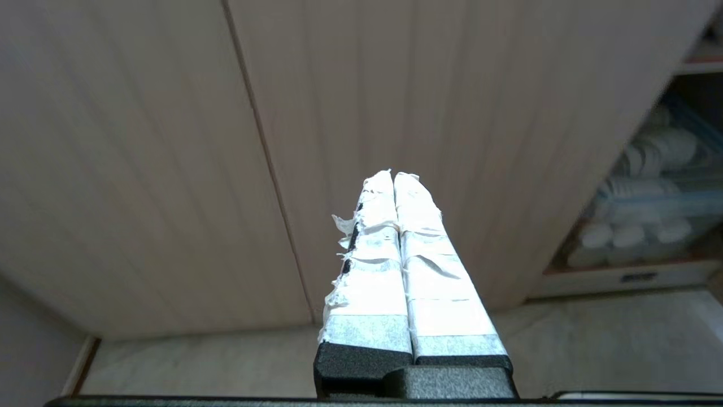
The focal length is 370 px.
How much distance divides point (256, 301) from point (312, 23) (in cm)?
50.0

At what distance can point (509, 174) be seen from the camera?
46.0cm

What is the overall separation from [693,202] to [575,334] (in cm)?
33.5

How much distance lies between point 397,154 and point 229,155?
0.608ft

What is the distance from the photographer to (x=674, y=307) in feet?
2.660

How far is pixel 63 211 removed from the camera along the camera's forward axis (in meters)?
0.447

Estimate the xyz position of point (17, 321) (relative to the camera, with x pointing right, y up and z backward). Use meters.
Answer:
(-0.574, -0.183, -0.605)

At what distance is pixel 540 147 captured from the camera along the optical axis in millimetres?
431

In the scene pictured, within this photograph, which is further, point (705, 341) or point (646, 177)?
point (705, 341)

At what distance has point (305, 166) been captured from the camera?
1.375 feet

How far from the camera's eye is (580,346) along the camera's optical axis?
0.759m

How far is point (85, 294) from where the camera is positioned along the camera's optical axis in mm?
602

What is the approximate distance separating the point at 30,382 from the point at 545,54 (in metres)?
0.903

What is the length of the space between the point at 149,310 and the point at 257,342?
0.219 m

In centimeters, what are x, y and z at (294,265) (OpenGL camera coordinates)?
(-11.0, -8.7, -57.7)

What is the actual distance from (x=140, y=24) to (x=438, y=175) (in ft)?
1.083

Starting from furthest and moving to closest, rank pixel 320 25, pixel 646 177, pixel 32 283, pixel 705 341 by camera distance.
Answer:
pixel 705 341
pixel 646 177
pixel 32 283
pixel 320 25

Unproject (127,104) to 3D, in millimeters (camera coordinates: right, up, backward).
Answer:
(-223, 100, -344)

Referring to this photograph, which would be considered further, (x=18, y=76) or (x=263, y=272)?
(x=263, y=272)

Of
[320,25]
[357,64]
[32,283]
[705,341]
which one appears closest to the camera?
[320,25]

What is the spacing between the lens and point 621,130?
424mm

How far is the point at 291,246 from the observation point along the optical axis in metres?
0.538

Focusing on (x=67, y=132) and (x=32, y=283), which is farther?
(x=32, y=283)
